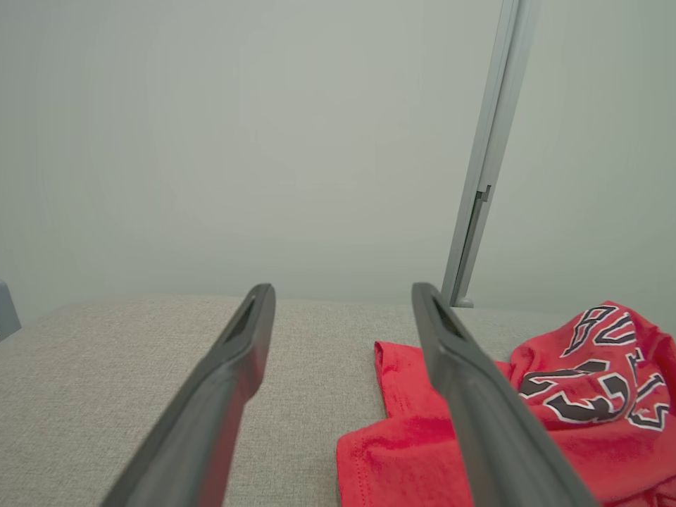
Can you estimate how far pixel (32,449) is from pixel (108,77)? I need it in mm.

553 millimeters

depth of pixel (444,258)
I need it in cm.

74.1 centimeters

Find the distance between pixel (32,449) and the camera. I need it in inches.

9.4 inches

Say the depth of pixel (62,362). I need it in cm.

32.6 centimeters

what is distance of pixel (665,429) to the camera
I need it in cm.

25.9 centimeters

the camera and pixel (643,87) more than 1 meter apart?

nope

